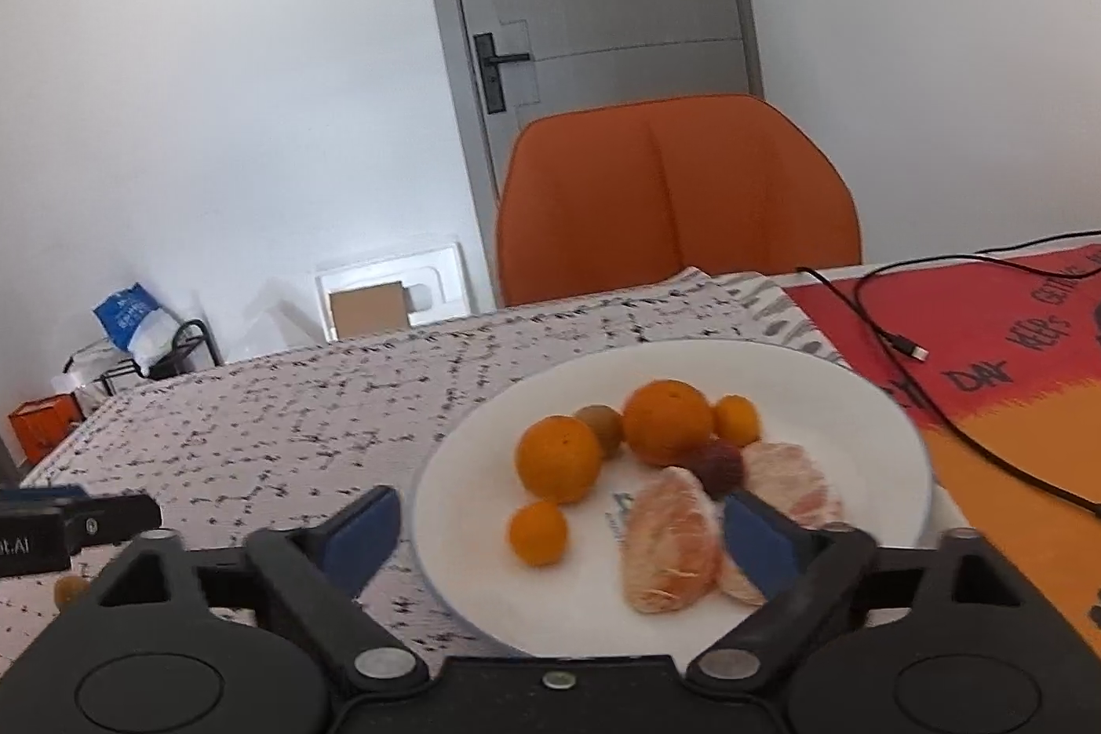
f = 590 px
ok so the peeled citrus segments at <672, 559> and the white plate at <857, 402>, which one is further away from the camera in this shot -> The white plate, it's more distant.
how wide is the small orange fruit at <539, 533>, more than 0.059 m? -> No.
Say which is more distant from the camera: the brownish kiwi-like fruit at <599, 427> or the dark red fruit at <717, 469>. -> The brownish kiwi-like fruit sits farther back.
